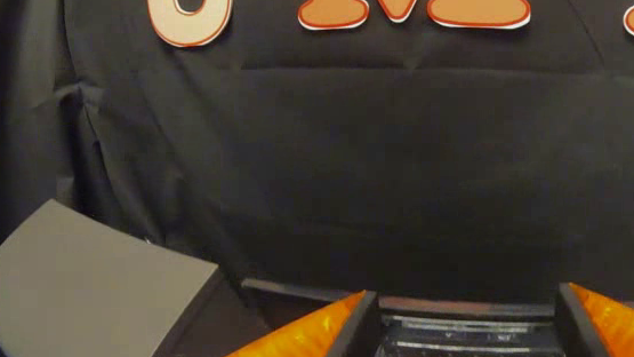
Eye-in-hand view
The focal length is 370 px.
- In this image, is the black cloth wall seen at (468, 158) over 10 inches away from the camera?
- Yes.
